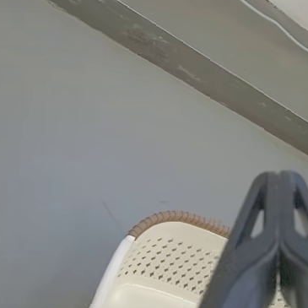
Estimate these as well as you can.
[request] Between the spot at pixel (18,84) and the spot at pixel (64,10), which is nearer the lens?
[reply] spot at pixel (18,84)
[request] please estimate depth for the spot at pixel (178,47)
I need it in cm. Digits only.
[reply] 72.1
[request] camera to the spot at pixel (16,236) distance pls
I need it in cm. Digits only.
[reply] 52.3
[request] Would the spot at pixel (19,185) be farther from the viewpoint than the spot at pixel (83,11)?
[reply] no
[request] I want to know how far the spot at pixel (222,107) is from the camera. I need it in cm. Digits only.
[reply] 78.0
